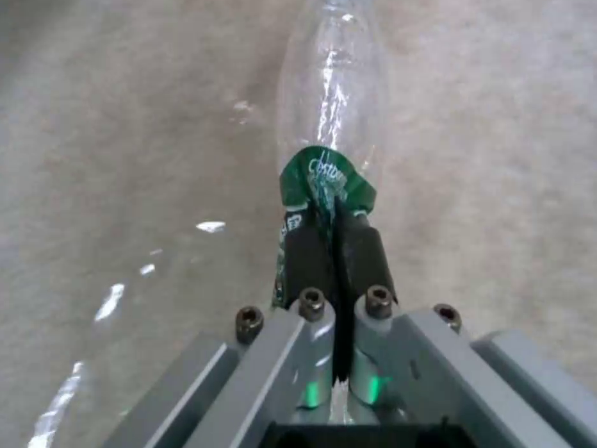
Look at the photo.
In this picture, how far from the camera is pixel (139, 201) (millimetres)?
I'd say 214 millimetres.

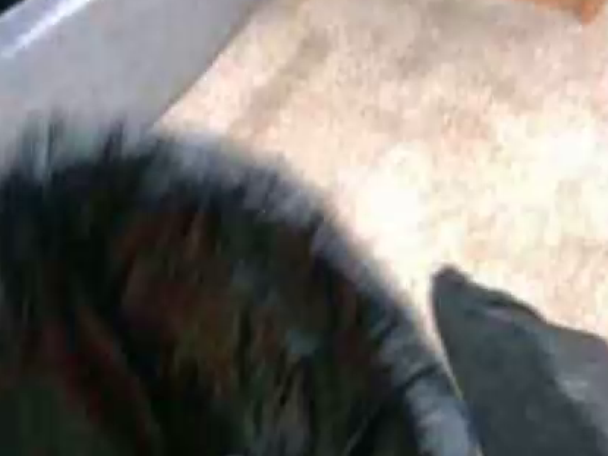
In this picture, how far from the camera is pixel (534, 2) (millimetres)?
I'd say 1107 millimetres.

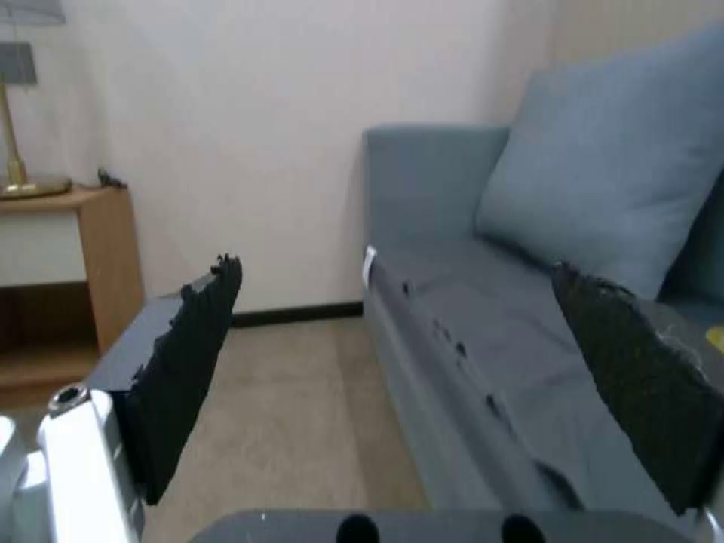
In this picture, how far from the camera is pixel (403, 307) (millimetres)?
I'd say 816 millimetres.

